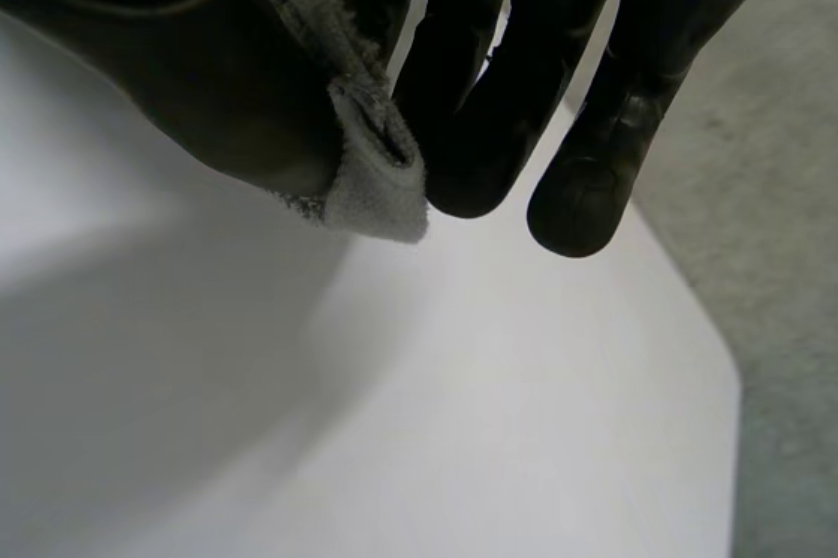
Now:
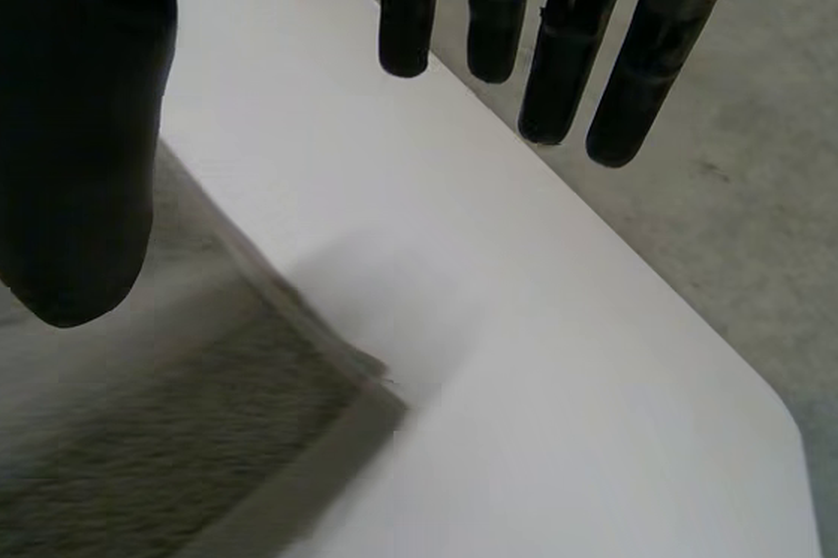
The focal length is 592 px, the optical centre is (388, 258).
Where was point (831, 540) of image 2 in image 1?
[743, 486]
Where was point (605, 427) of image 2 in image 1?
[569, 334]
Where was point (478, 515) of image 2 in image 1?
[444, 378]
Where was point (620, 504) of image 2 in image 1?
[570, 400]
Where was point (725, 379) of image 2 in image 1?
[684, 324]
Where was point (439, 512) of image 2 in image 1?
[410, 367]
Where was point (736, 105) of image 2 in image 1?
[755, 65]
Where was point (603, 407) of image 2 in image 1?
[571, 318]
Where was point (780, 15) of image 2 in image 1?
out of view
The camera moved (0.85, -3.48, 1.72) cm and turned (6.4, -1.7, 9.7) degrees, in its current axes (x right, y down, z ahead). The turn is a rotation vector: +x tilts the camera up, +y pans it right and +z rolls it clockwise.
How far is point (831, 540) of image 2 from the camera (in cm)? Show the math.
Match in image 1: (743, 486)
Lens distortion: small
Corrected for the turn = (743, 486) rotated by (-6.4, 1.7, -9.7) degrees = (826, 500)
Disparity in y = 500 - 540 = -40 px
Pixels from centre = 500 - 258 = 242 px
Depth = (focal length · move down - pixels from centre · move ahead) / disparity = (592 · (-3.48) - 242 · 1.72) / (-40) = (-2060.16 - 416.24) / (-40) = -2476.4 / (-40) = 61.9 cm
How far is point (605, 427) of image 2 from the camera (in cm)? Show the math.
Match in image 1: (569, 334)
Lens distortion: small
Corrected for the turn = (569, 334) rotated by (-6.4, 1.7, -9.7) degrees = (608, 369)
Disparity in y = 369 - 427 = -58 px
Pixels from centre = 369 - 258 = 111 px
Depth = (focal length · move down - pixels from centre · move ahead) / disparity = (592 · (-3.48) - 111 · 1.72) / (-58) = (-2060.16 - 190.92) / (-58) = -2251.08 / (-58) = 38.8 cm
